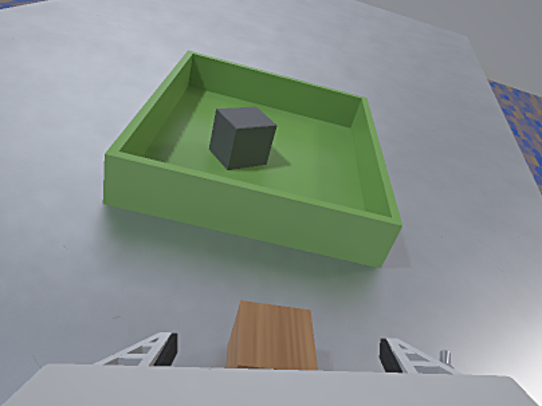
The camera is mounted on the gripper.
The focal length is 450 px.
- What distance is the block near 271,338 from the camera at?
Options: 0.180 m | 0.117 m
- 0.180 m
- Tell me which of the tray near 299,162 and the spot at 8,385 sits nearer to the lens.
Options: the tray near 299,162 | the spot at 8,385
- the spot at 8,385
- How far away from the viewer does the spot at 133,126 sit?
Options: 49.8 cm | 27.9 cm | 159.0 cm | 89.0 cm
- 27.9 cm
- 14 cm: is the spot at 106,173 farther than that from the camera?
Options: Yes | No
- Yes
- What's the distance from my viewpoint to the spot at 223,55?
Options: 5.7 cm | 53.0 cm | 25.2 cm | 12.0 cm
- 53.0 cm
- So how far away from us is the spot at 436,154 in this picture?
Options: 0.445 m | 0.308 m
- 0.445 m
